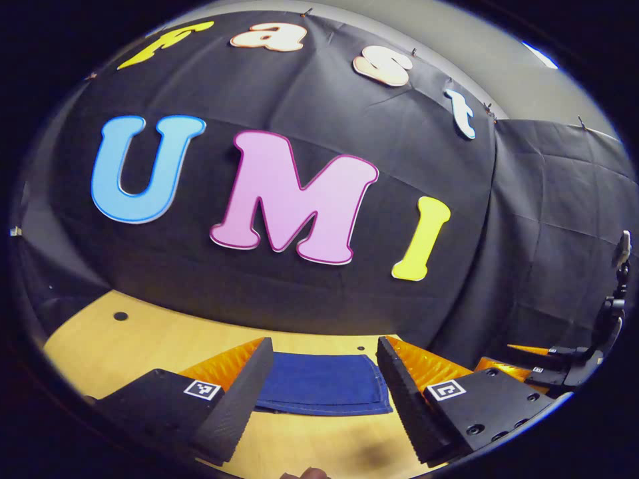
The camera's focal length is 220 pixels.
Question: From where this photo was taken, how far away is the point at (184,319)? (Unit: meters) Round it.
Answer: Approximately 0.53 meters.

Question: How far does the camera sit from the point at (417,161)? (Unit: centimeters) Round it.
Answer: Close to 50 centimeters.

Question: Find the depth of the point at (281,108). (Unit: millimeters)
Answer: Somewhere near 398 millimeters.

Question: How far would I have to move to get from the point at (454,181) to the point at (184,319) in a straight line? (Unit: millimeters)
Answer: 980 millimeters or so.

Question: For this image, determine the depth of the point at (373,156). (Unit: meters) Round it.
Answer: 0.47 meters from the camera.

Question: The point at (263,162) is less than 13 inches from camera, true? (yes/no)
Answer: No

